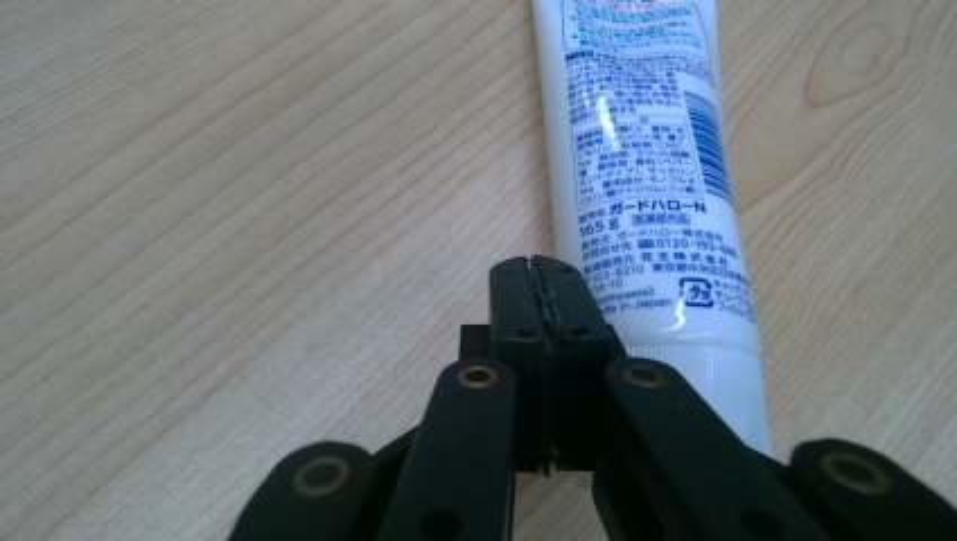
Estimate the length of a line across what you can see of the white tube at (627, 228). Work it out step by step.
True span ~ 4.2 cm
Opposite edges: (556, 238), (735, 215)
Span in pixels = sqrt((735 - 556)**2 + (238 - 215)**2) = 180 px
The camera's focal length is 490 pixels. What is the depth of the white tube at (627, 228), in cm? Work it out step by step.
Distance from the camera = focal length * true span / span in pixels = 490 * 4.2 / 180 = 11.4 cm
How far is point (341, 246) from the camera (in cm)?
13.3
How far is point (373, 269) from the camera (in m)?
0.13
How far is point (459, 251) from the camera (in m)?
0.13
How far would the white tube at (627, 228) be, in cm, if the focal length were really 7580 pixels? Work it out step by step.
Distance from the camera = focal length * true span / span in pixels = 7580 * 4.2 / 180 = 176.9 cm
